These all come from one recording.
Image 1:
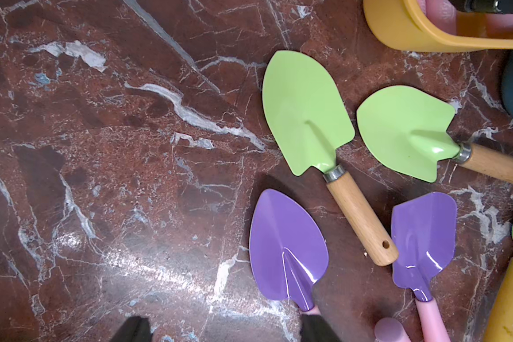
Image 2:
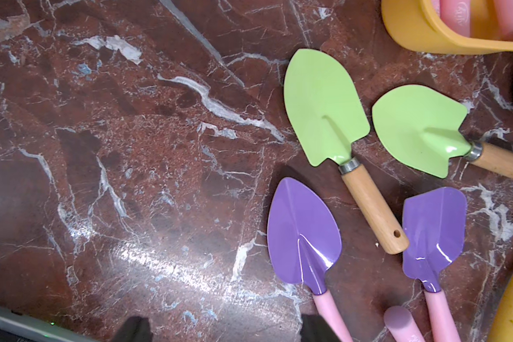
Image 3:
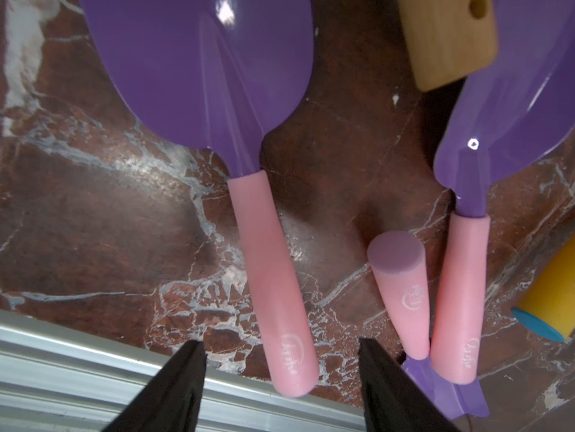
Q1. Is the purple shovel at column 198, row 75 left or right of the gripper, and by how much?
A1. 30 mm to the left

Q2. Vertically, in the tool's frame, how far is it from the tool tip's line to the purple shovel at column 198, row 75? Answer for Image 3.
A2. 91 mm up

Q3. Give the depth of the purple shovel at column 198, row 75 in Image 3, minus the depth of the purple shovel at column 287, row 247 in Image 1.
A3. -176 mm

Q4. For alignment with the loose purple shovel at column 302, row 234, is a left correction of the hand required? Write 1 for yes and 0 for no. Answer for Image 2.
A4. 0

